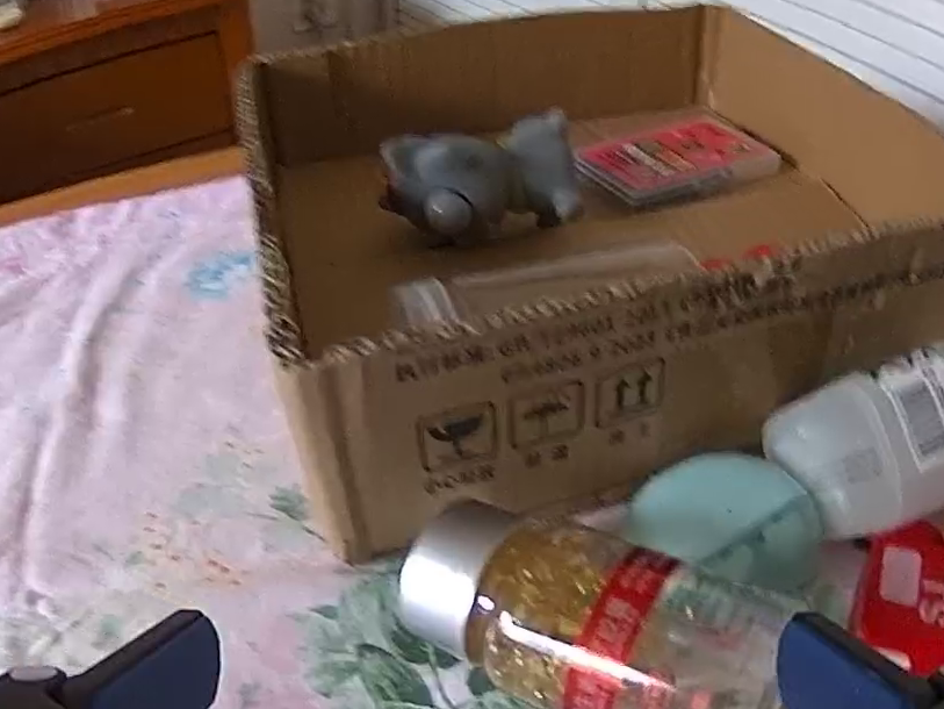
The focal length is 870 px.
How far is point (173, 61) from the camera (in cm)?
101.9
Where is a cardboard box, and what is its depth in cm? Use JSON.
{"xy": [568, 391], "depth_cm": 22.5}
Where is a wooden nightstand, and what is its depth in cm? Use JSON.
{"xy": [92, 77], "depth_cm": 97.1}
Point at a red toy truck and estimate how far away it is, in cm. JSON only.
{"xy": [939, 594], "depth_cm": 20.1}
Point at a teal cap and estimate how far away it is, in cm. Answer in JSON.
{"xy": [725, 513], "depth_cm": 23.2}
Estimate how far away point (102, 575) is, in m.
0.244
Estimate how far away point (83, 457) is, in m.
0.283
